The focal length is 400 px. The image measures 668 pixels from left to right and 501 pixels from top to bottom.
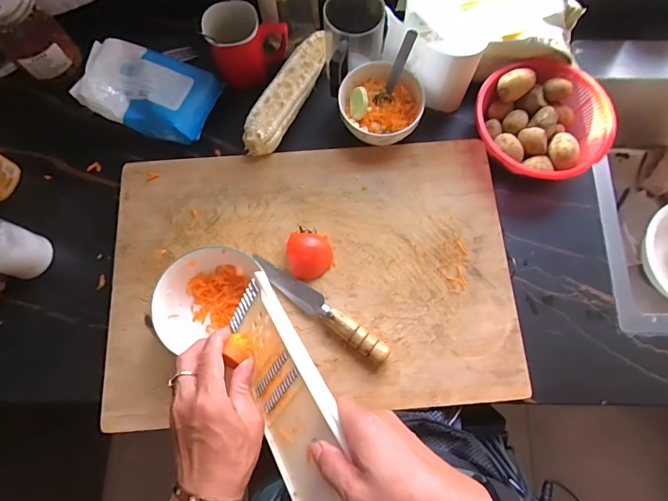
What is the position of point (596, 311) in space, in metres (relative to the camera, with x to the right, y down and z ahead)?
(0.334, 0.077, 0.503)

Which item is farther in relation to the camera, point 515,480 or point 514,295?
point 514,295

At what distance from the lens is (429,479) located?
0.258m

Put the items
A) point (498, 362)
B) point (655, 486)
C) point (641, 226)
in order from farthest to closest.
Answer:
point (655, 486), point (641, 226), point (498, 362)

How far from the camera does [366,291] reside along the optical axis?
0.503 meters

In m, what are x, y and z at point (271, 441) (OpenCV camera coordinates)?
(-0.055, 0.169, 0.358)

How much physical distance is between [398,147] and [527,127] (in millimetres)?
182

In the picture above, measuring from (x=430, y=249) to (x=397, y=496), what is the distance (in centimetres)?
31.8

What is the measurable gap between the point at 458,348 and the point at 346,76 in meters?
0.378

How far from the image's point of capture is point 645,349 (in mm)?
493

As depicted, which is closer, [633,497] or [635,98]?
[635,98]

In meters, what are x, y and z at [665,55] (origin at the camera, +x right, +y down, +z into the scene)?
(0.628, -0.369, 0.746)

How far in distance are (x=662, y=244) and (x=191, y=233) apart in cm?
77.7

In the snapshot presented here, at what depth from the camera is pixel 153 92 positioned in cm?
55.3

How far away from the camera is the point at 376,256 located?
0.512 meters

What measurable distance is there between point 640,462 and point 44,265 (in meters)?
1.457

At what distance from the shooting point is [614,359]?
49.7cm

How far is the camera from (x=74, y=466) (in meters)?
1.020

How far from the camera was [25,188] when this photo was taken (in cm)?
57.1

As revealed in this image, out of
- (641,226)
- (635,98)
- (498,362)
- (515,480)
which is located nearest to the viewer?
(515,480)

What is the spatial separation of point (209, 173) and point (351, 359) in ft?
1.019

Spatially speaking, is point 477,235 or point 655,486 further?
point 655,486

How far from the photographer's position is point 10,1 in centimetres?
51.3
